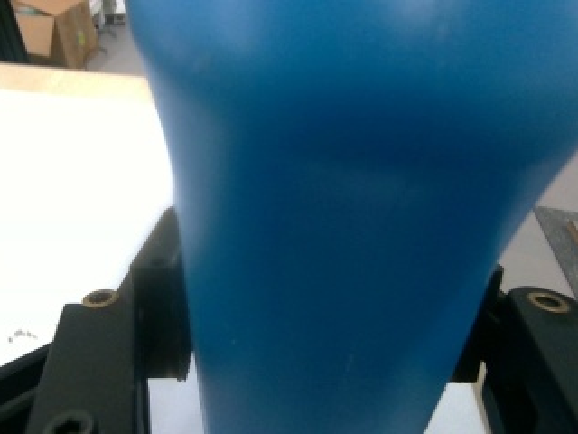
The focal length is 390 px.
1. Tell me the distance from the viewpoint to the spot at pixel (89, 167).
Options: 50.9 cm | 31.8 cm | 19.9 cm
31.8 cm
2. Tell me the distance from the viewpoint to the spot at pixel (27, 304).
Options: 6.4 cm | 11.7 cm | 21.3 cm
21.3 cm
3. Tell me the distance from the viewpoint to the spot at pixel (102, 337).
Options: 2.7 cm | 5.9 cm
5.9 cm
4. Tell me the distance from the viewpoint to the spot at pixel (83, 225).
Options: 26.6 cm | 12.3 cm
26.6 cm
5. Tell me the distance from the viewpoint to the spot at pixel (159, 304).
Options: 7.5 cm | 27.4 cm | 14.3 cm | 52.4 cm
7.5 cm
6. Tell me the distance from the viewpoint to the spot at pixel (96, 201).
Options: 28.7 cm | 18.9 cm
28.7 cm
